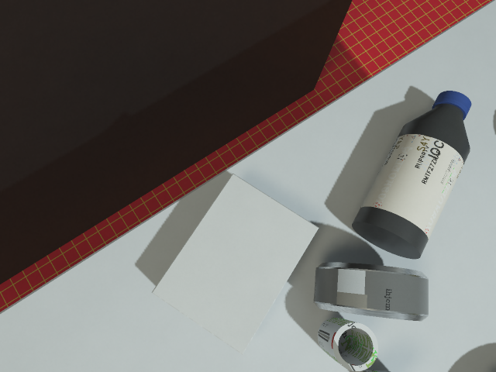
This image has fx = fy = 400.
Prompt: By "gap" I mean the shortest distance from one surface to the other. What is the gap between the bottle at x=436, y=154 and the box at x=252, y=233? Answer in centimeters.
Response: 3 cm

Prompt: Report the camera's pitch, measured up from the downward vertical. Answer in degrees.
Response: 14°

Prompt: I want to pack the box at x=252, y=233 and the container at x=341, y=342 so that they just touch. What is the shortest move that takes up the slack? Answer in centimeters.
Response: 5 cm

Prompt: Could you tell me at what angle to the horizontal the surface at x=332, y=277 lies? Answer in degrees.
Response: 56°

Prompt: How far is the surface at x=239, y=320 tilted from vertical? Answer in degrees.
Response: 90°

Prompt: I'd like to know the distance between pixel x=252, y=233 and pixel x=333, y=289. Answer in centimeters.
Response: 8 cm

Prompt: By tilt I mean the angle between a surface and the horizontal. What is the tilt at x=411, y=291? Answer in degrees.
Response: 22°

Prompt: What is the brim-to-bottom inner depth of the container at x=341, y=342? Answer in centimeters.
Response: 5 cm

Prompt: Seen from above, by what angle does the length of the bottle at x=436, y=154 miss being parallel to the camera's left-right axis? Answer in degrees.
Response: 60°

